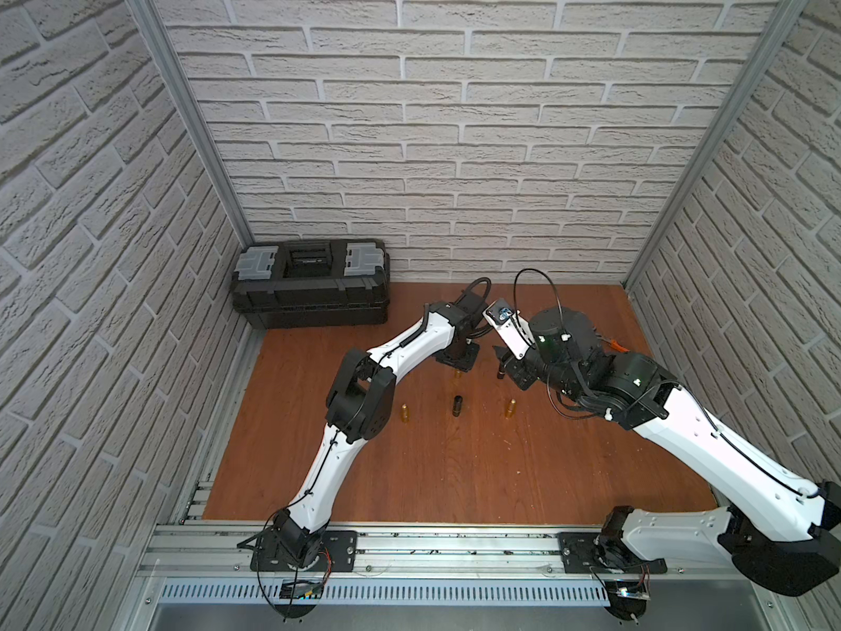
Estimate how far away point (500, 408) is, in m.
0.957
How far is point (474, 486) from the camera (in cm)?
84.1
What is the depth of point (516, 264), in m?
1.223
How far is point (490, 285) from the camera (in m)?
0.886
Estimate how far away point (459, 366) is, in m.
0.885
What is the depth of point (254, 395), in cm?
98.2
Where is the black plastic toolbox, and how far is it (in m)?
(316, 282), 0.982 m
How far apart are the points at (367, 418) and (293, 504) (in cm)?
22.5
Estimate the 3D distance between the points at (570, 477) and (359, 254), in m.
0.762
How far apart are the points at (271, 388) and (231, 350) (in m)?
0.183
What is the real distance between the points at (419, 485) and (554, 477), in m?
0.302
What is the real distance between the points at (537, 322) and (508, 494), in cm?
50.9
